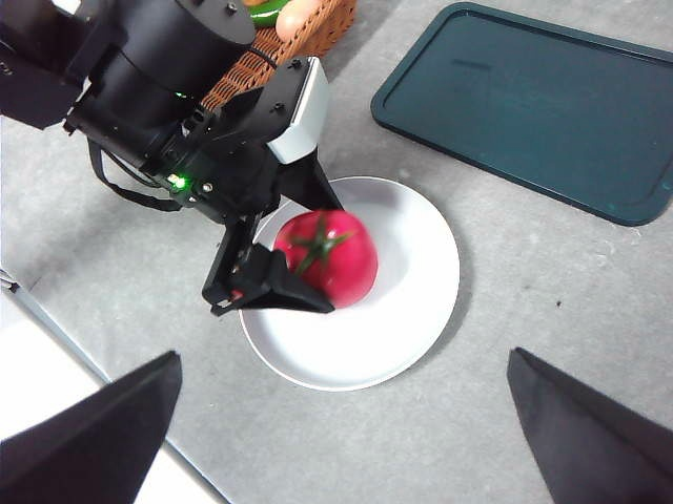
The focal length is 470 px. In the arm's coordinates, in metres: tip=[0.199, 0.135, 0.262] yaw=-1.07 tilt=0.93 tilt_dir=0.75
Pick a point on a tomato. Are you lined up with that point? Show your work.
Tomato: pixel (331, 257)
Going straight down, the gripper lands at: (454, 463)
Gap right in the image ~ -0.063 m
Gap up in the image ~ 0.128 m
Image right, in the arm's axes = (cos(yaw), sin(yaw)) = (cos(-1.07), sin(-1.07)) = (0.480, -0.877)
Image up, in the arm's axes = (-sin(yaw), cos(yaw)) = (0.877, 0.480)
Move = gap right * image right + gap up * image up = -0.063 * (0.480, -0.877) + 0.128 * (0.877, 0.480) = (0.082, 0.117) m
Target = tip + move = (0.199, 0.135) + (0.082, 0.117) = (0.281, 0.252) m
Length of the move = sqrt(0.082**2 + 0.117**2) = 0.143 m
Lined up (within 0.02 m)? 0.143 >= 0.02, so no
